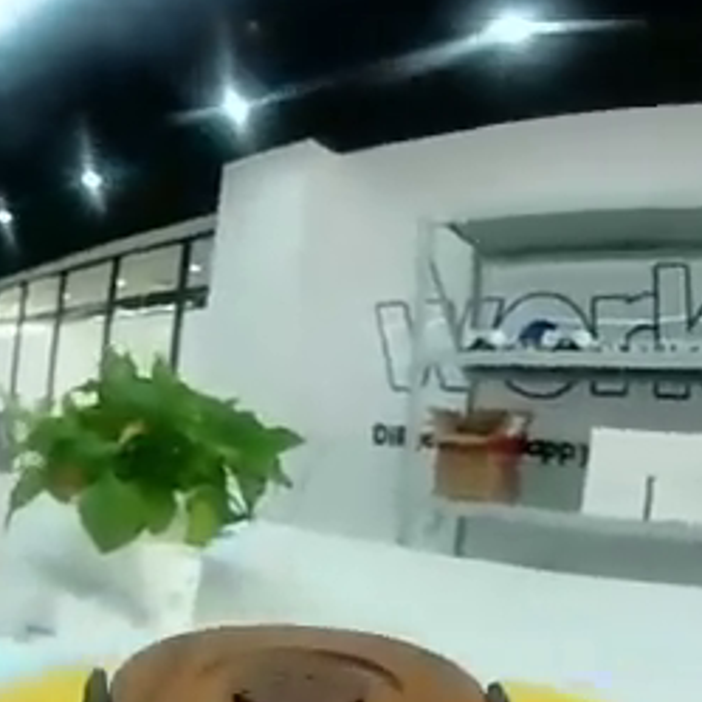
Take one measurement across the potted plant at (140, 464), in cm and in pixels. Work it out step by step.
Physical size ≈ 26.4 cm
Edges: (59, 404), (226, 529)
Size in the image = √((226 − 59)² + (529 − 404)²) = 209 px
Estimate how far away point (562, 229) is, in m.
2.212
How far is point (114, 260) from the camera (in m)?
5.105
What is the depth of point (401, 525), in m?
2.371
